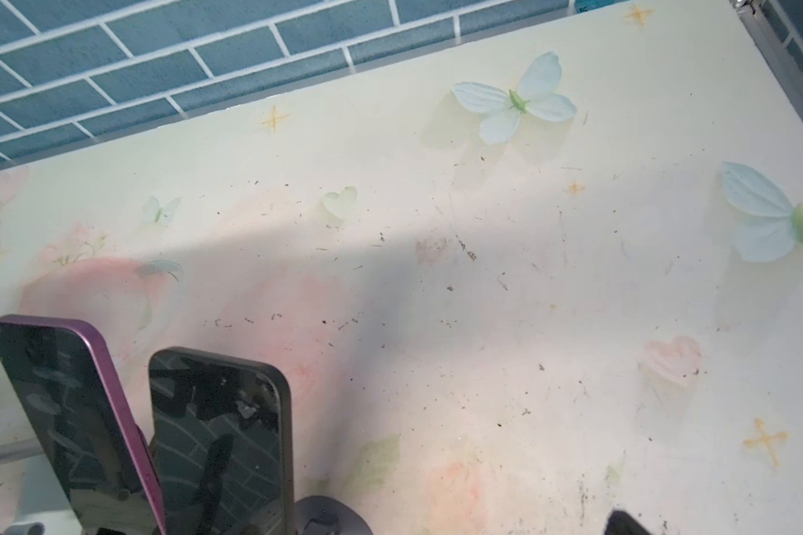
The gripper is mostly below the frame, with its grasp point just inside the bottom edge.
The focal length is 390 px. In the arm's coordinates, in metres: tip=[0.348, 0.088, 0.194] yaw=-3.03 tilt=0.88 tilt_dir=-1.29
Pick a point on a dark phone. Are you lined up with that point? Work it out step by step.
Dark phone: at (218, 398)
Where the gripper would land, going straight down: (477, 504)
Error right in the image ≈ -0.095 m
Error up in the image ≈ 0.040 m
Image right, in the arm's axes = (cos(yaw), sin(yaw)) = (cos(-3.03), sin(-3.03)) = (-0.994, -0.111)
Image up, in the arm's axes = (-sin(yaw), cos(yaw)) = (0.111, -0.994)
Move = error right × image right + error up × image up = -0.095 × (-0.994, -0.111) + 0.040 × (0.111, -0.994) = (0.099, -0.029) m
Target = tip + move = (0.348, 0.088) + (0.099, -0.029) = (0.447, 0.059) m
Distance to move = √(0.099² + (-0.029)²) = 0.103 m
Lined up (within 0.02 m)? 0.103 ≥ 0.02, so no
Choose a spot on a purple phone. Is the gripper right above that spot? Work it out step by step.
Purple phone: at (53, 352)
Where the gripper would land, going straight down: (477, 504)
Error right in the image ≈ -0.212 m
Error up in the image ≈ 0.069 m
Image right, in the arm's axes = (cos(yaw), sin(yaw)) = (cos(-3.03), sin(-3.03)) = (-0.994, -0.111)
Image up, in the arm's axes = (-sin(yaw), cos(yaw)) = (0.111, -0.994)
Move = error right × image right + error up × image up = -0.212 × (-0.994, -0.111) + 0.069 × (0.111, -0.994) = (0.218, -0.045) m
Target = tip + move = (0.348, 0.088) + (0.218, -0.045) = (0.566, 0.043) m
Distance to move = √(0.218² + (-0.045)²) = 0.223 m
Lined up (within 0.02 m)? 0.223 ≥ 0.02, so no
